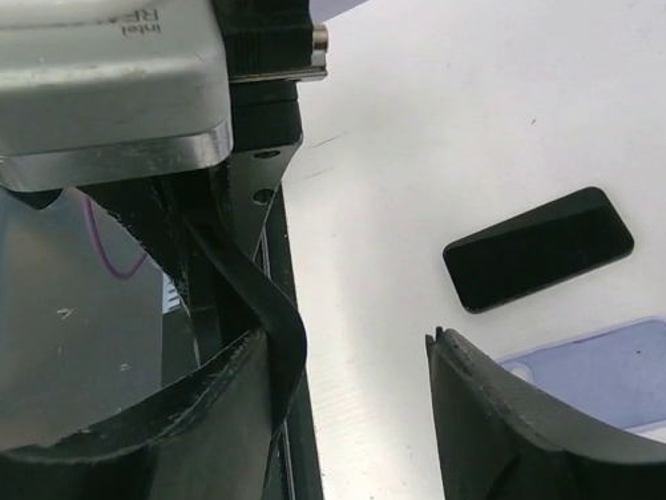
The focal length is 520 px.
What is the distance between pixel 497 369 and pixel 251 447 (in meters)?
0.057

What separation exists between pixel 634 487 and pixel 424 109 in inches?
21.47

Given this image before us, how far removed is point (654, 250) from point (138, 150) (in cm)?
41.7

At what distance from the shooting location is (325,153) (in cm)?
58.8

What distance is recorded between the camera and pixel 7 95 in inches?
3.04

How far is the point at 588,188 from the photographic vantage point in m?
0.434

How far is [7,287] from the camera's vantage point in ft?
2.360

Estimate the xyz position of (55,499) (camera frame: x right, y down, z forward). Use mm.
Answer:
(-25, 23, 47)

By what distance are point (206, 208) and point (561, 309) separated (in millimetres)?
323

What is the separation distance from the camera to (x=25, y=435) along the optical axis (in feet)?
1.915

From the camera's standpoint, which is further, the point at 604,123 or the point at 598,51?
the point at 598,51

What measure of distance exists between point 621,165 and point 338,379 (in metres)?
0.310

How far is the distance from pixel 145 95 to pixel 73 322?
2.064ft

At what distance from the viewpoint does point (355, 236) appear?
51.8 cm

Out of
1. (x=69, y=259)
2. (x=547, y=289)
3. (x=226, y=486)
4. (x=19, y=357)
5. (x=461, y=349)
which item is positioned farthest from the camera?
(x=69, y=259)

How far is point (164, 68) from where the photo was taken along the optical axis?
0.080 m

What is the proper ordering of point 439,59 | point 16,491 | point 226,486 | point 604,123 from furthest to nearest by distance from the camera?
point 439,59
point 604,123
point 226,486
point 16,491

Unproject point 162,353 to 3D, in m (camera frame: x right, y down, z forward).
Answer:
(-0.181, 0.110, 0.553)

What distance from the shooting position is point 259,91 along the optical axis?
0.473ft

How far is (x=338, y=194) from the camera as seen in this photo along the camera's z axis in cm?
55.3

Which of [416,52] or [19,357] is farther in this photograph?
[19,357]

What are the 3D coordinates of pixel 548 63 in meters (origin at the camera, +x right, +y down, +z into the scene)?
(0.217, -0.187, 0.518)

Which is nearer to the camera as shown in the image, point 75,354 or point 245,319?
point 245,319
